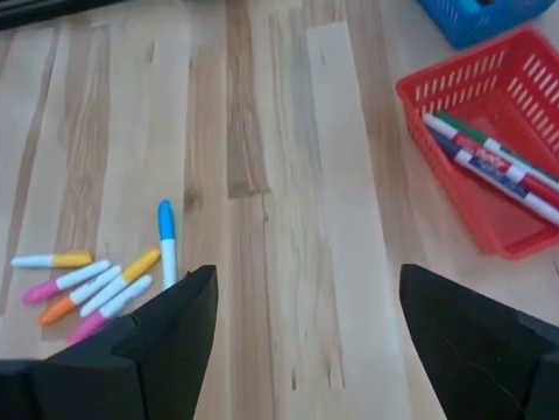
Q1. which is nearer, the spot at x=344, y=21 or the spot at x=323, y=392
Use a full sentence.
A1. Of the two, the spot at x=344, y=21 and the spot at x=323, y=392, the one nearest the camera is the spot at x=323, y=392.

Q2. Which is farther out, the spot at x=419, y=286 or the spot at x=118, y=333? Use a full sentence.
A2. As for the spot at x=419, y=286 and the spot at x=118, y=333, the farther away is the spot at x=419, y=286.

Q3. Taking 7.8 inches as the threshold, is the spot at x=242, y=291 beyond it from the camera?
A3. yes

